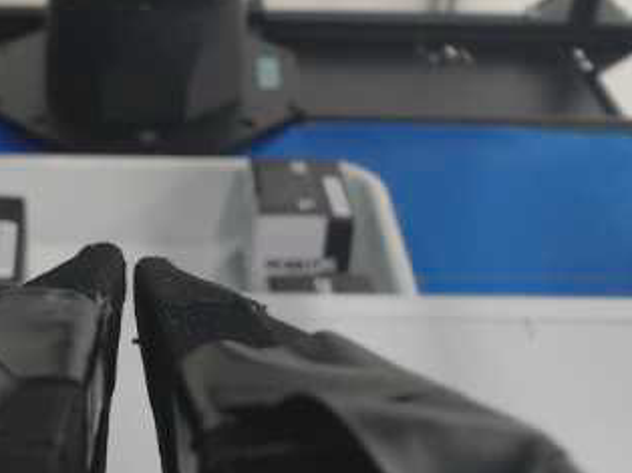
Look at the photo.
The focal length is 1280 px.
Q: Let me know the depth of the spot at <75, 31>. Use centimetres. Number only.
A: 74.5
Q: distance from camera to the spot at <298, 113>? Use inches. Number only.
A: 31.3
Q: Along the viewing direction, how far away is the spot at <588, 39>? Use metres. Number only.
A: 0.957
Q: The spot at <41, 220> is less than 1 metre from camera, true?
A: Yes
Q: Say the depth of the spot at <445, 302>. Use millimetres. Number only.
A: 524
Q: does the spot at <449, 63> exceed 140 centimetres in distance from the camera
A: No
